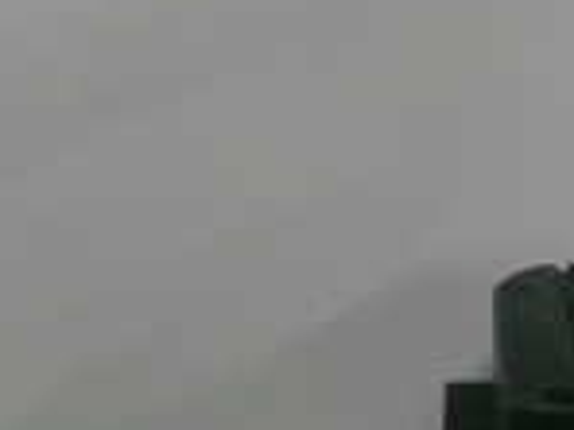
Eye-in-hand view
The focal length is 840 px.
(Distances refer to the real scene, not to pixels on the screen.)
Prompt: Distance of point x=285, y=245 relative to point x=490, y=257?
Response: 2.9cm.

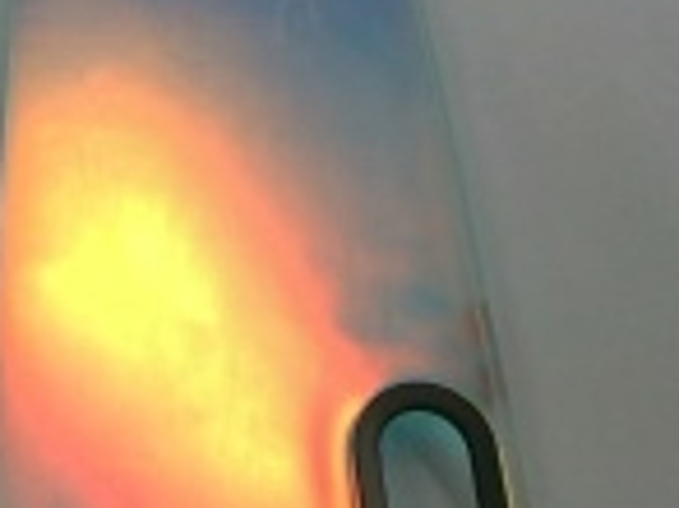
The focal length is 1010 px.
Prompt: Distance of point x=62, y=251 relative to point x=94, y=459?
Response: 3.4cm.

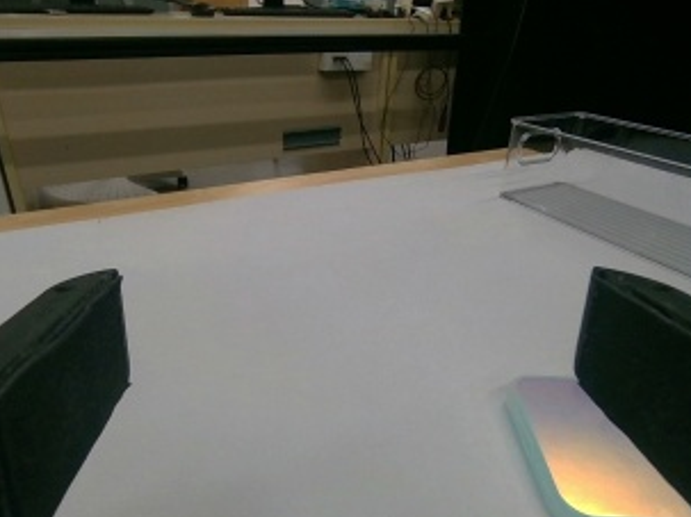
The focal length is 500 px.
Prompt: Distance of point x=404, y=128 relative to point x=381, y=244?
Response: 149.7cm.

